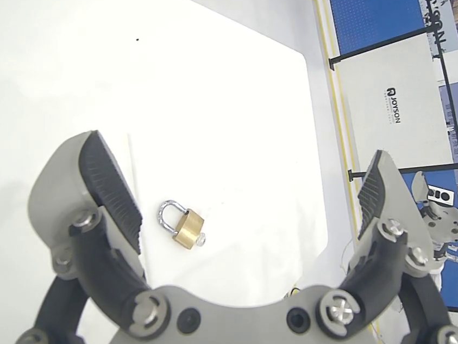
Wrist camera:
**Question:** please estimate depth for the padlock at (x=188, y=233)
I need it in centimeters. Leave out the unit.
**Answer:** 36

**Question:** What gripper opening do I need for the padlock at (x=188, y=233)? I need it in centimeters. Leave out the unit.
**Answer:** 4

